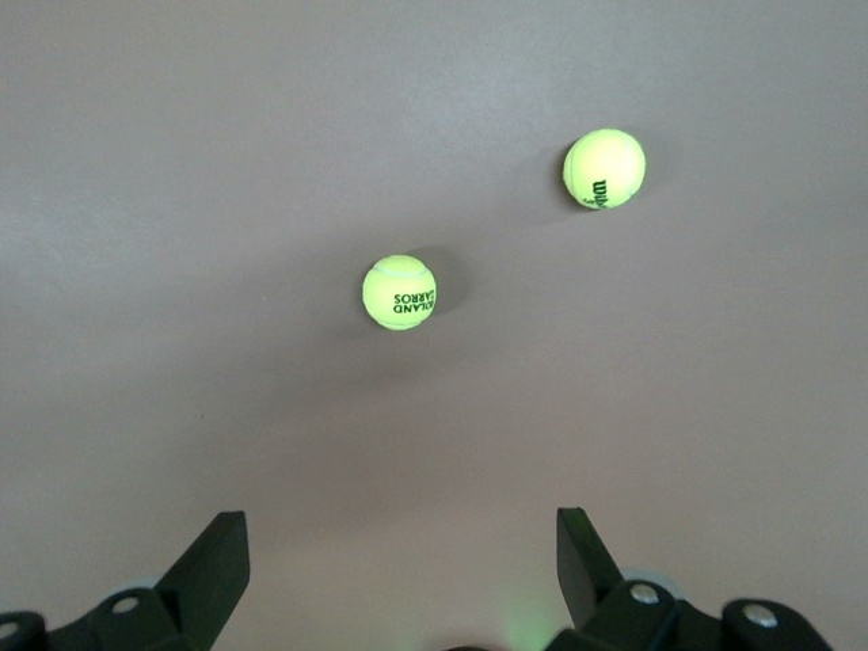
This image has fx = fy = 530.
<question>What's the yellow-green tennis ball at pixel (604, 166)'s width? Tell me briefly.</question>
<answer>Just about 67 mm.</answer>
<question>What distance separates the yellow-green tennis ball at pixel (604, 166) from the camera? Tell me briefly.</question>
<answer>About 432 mm from the camera.</answer>
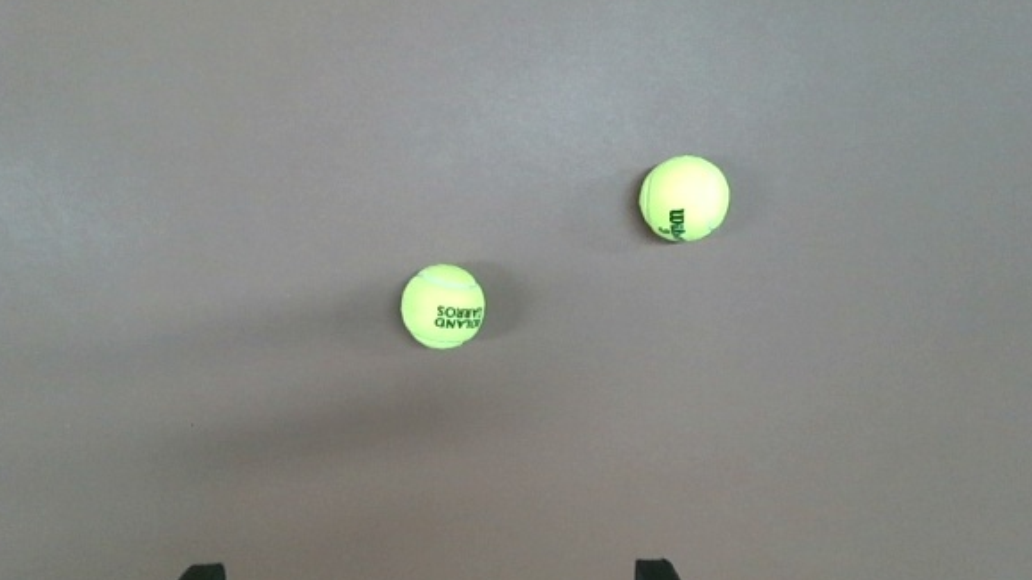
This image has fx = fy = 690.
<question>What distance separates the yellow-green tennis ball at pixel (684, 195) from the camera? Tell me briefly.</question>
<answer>About 523 mm from the camera.</answer>
